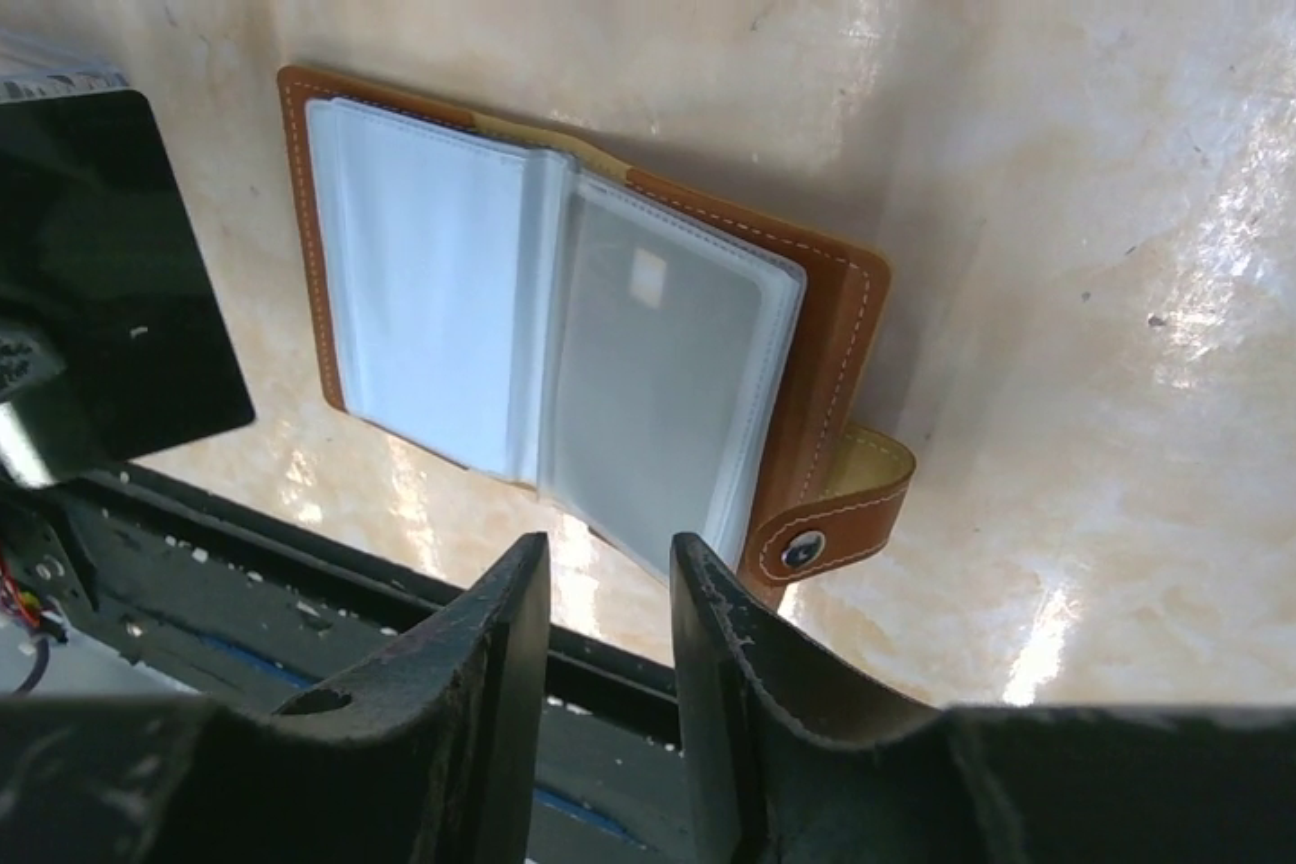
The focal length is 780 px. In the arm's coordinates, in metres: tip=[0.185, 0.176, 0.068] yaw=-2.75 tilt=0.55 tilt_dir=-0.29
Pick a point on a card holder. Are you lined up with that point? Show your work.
Card holder: pixel (749, 468)
Going straight down, the gripper lands at: (677, 459)
Gap right in the image ~ 0.018 m
Gap up in the image ~ 0.004 m
Image right, in the arm's axes = (cos(yaw), sin(yaw)) = (cos(-2.75), sin(-2.75)) = (-0.924, -0.382)
Image up, in the arm's axes = (-sin(yaw), cos(yaw)) = (0.382, -0.924)
Move = gap right * image right + gap up * image up = 0.018 * (-0.924, -0.382) + 0.004 * (0.382, -0.924) = (-0.015, -0.011) m
Target = tip + move = (0.185, 0.176) + (-0.015, -0.011) = (0.170, 0.165) m
Length of the move = sqrt((-0.015)**2 + (-0.011)**2) = 0.019 m
Lined up (within 0.02 m)? 0.019 < 0.02, so yes
